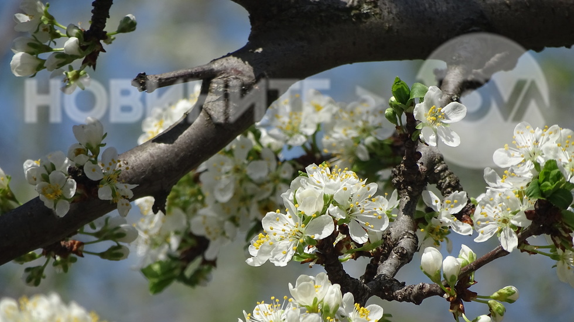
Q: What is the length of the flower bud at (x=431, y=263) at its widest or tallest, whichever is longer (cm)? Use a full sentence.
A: From one end to the other, the flower bud at (x=431, y=263) is roughly 1.4 centimeters.
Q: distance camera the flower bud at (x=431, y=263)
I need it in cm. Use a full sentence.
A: From the lens, the flower bud at (x=431, y=263) is about 32.5 centimeters away.
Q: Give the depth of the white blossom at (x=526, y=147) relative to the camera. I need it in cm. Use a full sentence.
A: The white blossom at (x=526, y=147) sits 34.1 centimeters from the camera.
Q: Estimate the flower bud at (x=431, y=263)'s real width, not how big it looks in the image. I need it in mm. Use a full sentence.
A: Side to side, the width of the flower bud at (x=431, y=263) is about 8 millimeters.
